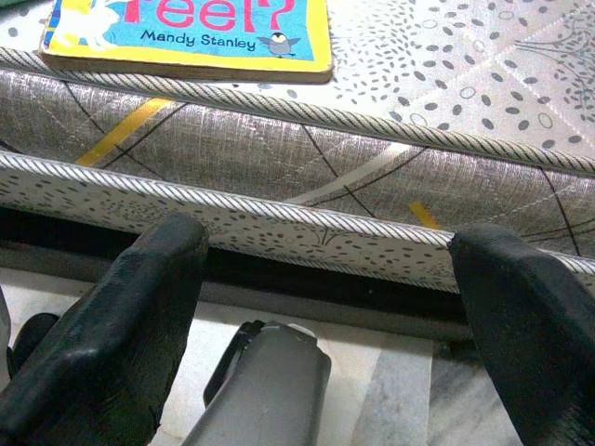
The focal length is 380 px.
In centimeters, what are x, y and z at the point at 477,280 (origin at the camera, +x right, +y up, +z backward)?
(4.2, -1.4, -8.7)

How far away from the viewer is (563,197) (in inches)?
9.24

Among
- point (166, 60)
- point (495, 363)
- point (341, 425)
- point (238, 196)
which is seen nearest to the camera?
point (495, 363)

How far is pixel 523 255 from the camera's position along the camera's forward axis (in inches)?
2.95

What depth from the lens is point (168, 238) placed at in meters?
0.080

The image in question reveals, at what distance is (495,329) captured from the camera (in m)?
0.080

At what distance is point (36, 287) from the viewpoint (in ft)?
1.935

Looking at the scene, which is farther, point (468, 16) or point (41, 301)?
point (41, 301)

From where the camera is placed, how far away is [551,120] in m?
0.240

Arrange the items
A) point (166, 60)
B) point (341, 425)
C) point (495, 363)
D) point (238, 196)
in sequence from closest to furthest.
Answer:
point (495, 363) < point (166, 60) < point (238, 196) < point (341, 425)

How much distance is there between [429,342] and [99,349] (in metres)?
0.637

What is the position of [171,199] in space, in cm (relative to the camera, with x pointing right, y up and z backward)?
(-9.2, 1.5, -27.5)

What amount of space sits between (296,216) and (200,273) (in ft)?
0.582

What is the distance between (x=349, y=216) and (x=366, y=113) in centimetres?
7.3

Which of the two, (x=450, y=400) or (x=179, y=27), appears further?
(x=450, y=400)

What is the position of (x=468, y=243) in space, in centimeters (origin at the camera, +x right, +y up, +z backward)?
(4.2, -0.6, -9.1)

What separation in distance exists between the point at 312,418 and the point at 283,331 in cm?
8.5

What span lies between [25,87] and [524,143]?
0.314 metres

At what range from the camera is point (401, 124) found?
0.754 feet

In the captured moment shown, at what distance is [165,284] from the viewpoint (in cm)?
7.0

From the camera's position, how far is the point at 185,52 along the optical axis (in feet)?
0.756

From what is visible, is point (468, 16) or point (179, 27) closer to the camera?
point (179, 27)

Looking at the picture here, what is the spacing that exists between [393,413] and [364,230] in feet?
1.400
